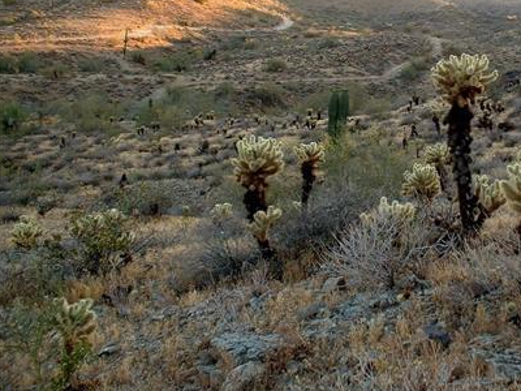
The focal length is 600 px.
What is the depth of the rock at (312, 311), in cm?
628.5
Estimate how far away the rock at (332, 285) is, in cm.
698.4
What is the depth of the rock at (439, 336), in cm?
500.0
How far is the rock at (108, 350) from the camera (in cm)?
632.0
